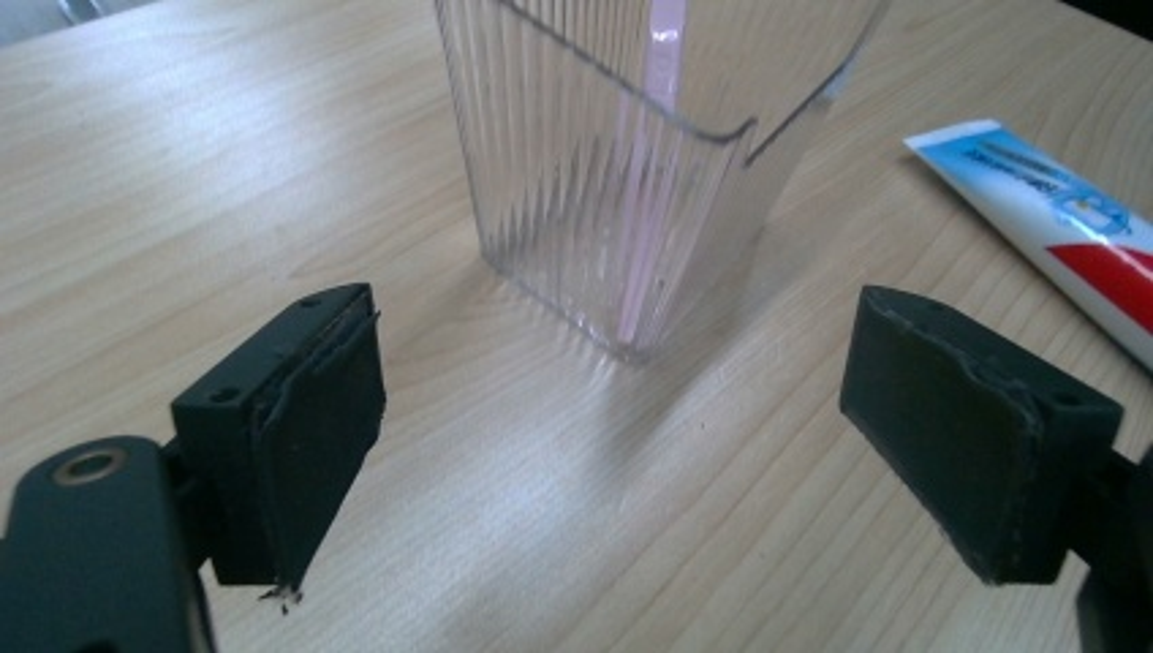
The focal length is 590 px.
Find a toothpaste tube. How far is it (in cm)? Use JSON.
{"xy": [1070, 227], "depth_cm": 23.3}
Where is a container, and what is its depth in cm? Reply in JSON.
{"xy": [643, 104], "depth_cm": 12.4}
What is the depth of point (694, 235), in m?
0.148
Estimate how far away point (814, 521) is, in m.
0.188
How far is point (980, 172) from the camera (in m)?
0.258
